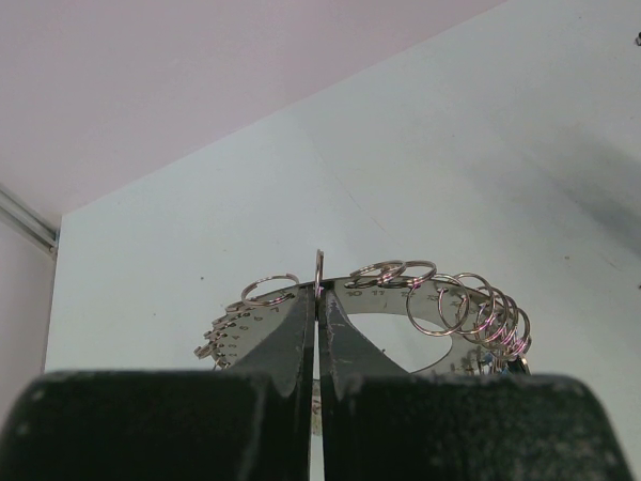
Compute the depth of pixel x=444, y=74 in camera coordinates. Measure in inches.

The depth is 24.2 in.

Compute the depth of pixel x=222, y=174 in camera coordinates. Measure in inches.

The depth is 24.7 in.

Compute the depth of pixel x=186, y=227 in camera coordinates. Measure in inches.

The depth is 22.9 in.

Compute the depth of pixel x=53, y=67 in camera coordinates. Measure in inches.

The depth is 21.5 in.

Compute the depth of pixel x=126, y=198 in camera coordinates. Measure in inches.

The depth is 26.1 in.

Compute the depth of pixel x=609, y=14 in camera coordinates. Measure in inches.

The depth is 23.0 in.

